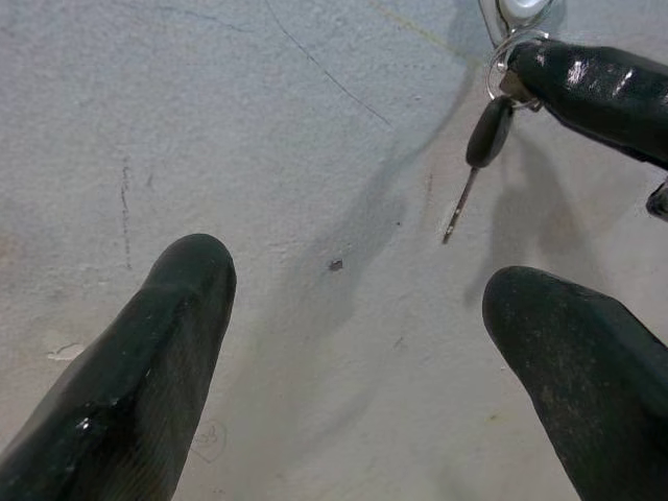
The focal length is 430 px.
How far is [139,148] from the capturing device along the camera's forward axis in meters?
0.183

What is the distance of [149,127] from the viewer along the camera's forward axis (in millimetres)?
181

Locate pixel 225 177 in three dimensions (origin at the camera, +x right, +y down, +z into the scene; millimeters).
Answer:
(-52, -35, 201)

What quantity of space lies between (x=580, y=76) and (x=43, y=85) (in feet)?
0.677

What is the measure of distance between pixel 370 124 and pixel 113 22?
11.6cm

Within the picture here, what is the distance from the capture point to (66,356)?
218 millimetres

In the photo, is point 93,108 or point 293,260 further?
point 293,260

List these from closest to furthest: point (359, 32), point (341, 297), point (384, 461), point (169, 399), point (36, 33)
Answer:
point (169, 399), point (36, 33), point (359, 32), point (341, 297), point (384, 461)

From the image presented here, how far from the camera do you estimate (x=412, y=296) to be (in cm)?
26.9

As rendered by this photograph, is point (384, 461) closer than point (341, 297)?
No

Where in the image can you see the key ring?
(503, 65)

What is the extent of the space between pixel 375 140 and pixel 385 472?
0.277 meters

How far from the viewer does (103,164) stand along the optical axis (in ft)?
0.596

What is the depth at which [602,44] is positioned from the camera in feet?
0.734

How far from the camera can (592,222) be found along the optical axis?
280 mm

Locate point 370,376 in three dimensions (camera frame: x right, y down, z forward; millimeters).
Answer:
(24, 86, 292)

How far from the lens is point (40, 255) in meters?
0.191

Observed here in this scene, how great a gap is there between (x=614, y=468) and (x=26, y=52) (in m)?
0.211
